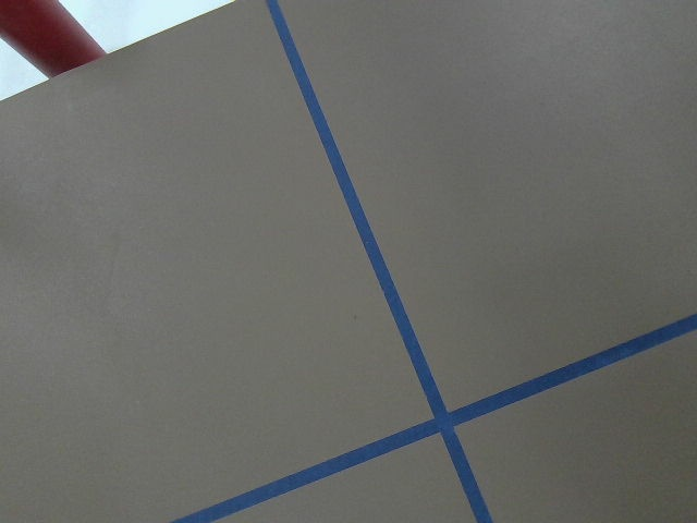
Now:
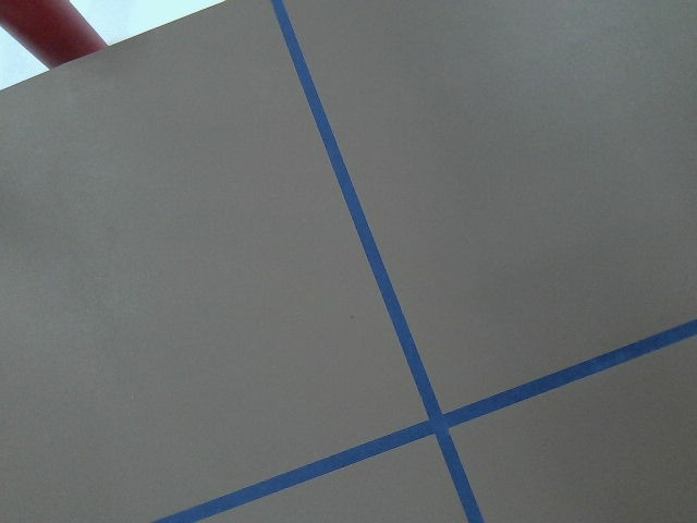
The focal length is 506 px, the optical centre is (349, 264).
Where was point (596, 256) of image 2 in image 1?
[598, 251]
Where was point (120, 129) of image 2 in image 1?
[120, 136]
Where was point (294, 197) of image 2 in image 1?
[295, 200]
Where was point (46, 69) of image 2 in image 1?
[46, 78]
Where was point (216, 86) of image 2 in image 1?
[215, 91]
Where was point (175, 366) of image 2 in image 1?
[181, 371]
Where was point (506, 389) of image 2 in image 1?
[511, 386]
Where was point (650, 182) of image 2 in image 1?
[650, 176]
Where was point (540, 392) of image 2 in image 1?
[545, 389]
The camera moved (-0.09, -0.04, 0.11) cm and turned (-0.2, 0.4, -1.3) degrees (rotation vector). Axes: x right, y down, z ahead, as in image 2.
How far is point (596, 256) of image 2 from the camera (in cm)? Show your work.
In image 1: (598, 251)
Lens distortion: small
With the camera's turn undone = (598, 251) rotated by (0.2, -0.4, 1.3) degrees = (594, 255)
Disparity in x = 594 - 596 = -2 px, too small to triangulate
Depth ≈ 37.9 cm
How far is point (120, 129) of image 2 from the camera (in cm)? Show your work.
In image 1: (120, 136)
Lens distortion: small
With the camera's turn undone = (120, 136) rotated by (0.2, -0.4, 1.3) degrees = (119, 128)
Disparity in x = 119 - 120 = -1 px, too small to triangulate
Depth ≈ 44.1 cm
